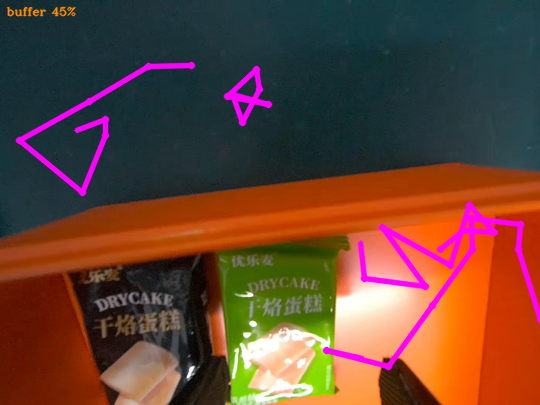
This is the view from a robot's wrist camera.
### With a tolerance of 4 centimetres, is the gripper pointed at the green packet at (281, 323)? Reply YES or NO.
YES

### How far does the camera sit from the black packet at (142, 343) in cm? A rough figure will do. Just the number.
10

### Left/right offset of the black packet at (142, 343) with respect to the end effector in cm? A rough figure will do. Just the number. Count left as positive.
+6

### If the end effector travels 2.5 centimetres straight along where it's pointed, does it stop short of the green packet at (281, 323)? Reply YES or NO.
NO

